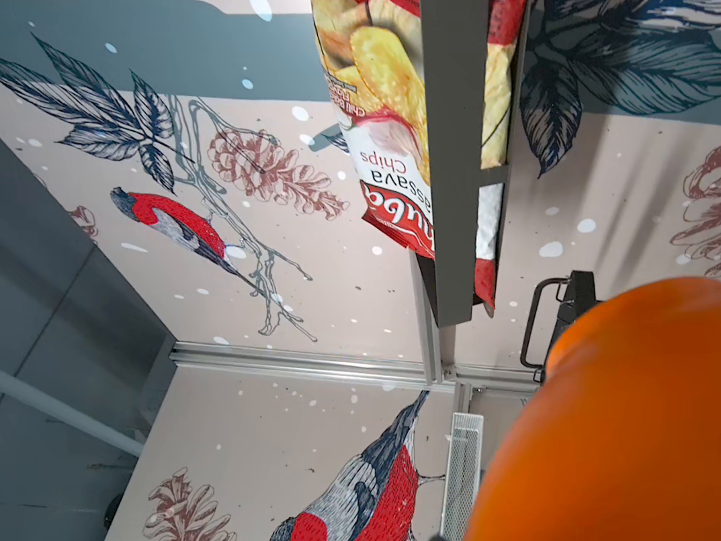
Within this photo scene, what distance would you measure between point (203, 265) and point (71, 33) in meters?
0.34

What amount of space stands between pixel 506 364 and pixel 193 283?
22.46 inches

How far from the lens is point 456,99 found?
266 mm

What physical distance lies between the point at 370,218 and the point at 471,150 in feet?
0.74

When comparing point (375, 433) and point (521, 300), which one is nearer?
point (521, 300)

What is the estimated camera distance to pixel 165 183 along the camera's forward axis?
67.4 centimetres

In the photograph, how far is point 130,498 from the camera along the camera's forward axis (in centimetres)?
88.5

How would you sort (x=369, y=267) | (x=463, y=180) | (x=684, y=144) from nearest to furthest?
(x=463, y=180), (x=684, y=144), (x=369, y=267)

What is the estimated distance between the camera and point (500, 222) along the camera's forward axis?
0.35 meters

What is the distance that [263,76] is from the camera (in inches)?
19.99

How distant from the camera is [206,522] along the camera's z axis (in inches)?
32.91

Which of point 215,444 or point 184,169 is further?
point 215,444

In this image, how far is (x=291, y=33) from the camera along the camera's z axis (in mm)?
462

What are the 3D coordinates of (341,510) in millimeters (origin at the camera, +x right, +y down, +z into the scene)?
(-28, 394, 800)

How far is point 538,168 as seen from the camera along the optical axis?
494mm

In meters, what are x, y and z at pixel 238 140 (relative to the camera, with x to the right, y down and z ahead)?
(-0.131, -0.138, 0.584)

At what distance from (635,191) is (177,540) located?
876 millimetres

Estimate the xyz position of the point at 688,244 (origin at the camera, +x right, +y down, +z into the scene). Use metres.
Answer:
(0.419, -0.033, 0.504)

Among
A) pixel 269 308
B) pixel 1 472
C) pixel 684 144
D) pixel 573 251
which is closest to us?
pixel 684 144

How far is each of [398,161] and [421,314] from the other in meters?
0.34

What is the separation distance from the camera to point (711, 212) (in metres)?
0.46

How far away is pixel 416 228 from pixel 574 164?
0.20 meters

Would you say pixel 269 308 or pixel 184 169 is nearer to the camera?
pixel 184 169
